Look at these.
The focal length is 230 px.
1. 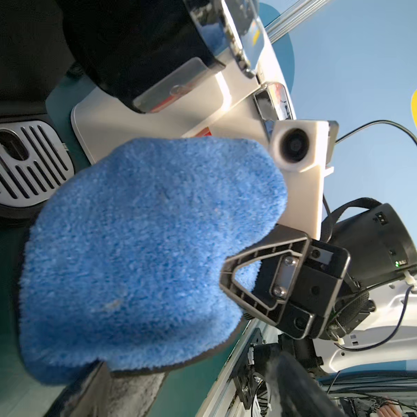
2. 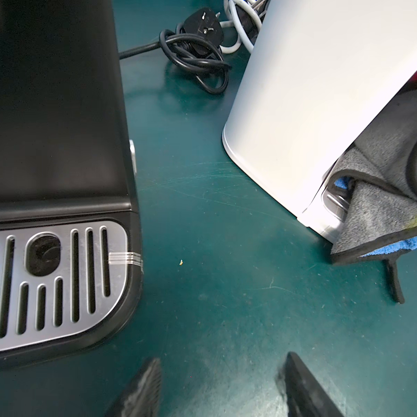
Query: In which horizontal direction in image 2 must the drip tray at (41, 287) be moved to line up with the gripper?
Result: Right.
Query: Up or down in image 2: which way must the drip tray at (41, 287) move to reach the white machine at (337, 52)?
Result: Up.
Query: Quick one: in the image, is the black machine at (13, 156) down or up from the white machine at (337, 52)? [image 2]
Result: Down.
